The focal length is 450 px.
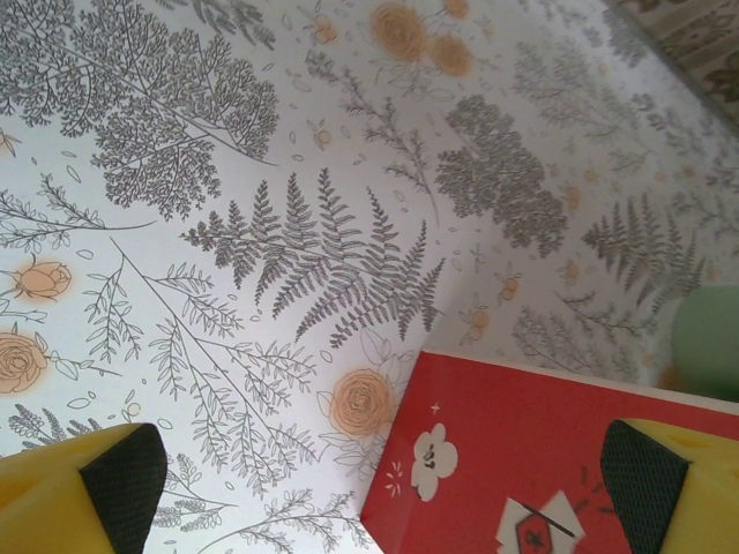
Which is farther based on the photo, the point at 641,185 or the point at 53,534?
the point at 641,185

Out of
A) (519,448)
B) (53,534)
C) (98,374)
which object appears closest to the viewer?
(53,534)

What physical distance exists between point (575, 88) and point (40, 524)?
0.409 meters

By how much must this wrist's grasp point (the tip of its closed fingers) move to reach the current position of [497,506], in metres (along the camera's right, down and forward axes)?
(0.048, 0.057, 0.085)

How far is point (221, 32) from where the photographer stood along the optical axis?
248 mm

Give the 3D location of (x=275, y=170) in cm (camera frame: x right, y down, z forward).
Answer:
(-5.6, -6.1, 25.6)

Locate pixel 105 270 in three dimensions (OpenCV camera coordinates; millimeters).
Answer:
(-131, -3, 218)

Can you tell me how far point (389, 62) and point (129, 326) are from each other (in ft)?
0.724

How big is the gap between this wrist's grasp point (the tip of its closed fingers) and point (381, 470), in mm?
187

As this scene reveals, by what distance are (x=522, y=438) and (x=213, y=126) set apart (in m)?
0.217

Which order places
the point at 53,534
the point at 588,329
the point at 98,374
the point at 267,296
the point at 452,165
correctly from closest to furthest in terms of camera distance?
the point at 53,534
the point at 98,374
the point at 267,296
the point at 452,165
the point at 588,329

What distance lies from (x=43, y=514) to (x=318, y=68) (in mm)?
262

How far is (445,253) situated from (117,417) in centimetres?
20.9

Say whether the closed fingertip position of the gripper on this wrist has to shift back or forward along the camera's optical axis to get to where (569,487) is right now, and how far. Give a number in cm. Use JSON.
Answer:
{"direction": "forward", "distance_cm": 6.2}

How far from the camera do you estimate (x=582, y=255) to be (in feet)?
1.152

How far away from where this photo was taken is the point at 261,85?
255mm

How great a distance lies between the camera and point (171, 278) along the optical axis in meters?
0.230

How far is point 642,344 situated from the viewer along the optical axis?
0.374m

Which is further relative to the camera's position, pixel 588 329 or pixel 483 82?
pixel 588 329

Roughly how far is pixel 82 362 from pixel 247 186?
0.120m

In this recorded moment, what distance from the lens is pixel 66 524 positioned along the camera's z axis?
0.221 ft

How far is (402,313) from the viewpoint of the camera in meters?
0.283

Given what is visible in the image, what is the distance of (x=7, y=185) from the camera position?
0.204 meters

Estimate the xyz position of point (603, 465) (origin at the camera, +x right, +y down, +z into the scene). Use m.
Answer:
(0.049, 0.040, 0.095)

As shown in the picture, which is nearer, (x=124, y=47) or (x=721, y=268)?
(x=124, y=47)

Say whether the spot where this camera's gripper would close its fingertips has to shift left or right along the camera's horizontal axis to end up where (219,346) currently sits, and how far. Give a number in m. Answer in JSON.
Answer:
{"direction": "left", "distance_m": 0.083}

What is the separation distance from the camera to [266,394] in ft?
0.808
